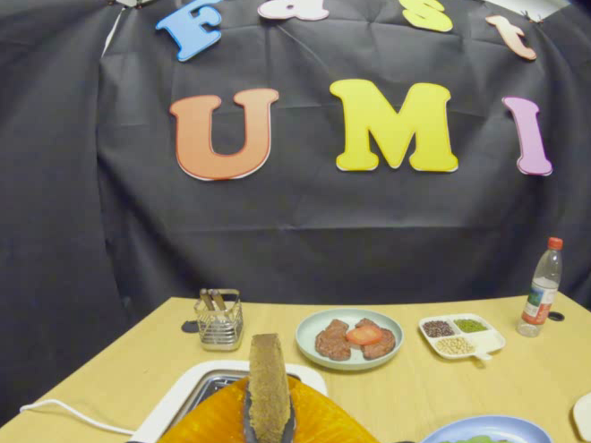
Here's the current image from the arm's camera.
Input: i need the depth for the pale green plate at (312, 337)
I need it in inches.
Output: 19.8 inches
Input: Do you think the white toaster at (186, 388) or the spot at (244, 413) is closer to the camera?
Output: The spot at (244, 413)
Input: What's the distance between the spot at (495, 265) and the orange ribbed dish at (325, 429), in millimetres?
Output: 912 millimetres
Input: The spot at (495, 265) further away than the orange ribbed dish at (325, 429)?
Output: Yep
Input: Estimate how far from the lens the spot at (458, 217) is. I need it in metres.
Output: 0.741 metres
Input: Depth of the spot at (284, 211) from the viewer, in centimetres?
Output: 79.9 centimetres
